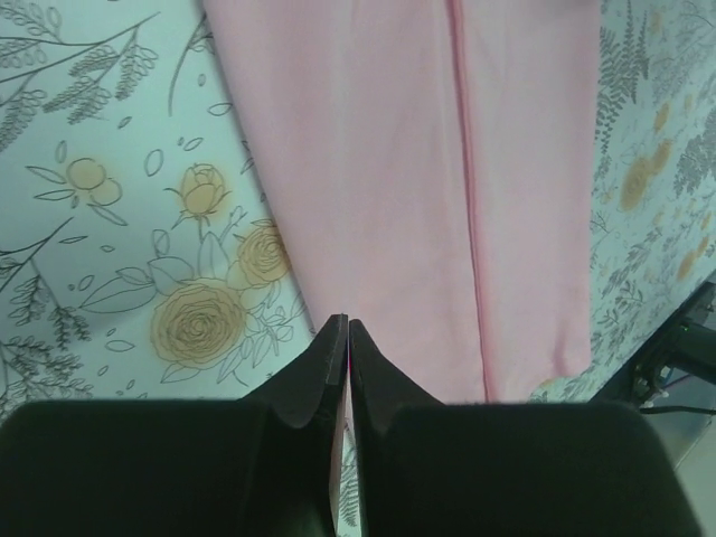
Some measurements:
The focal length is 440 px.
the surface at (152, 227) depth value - 159 millimeters.
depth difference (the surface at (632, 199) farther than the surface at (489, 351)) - 55 millimeters.
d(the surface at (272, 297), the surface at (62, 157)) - 96 millimeters.
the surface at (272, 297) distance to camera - 199 millimeters.
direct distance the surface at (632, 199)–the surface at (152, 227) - 384 millimeters.
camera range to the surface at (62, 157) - 136 millimeters.
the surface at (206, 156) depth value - 161 millimeters.
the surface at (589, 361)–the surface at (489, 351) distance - 159 millimeters.
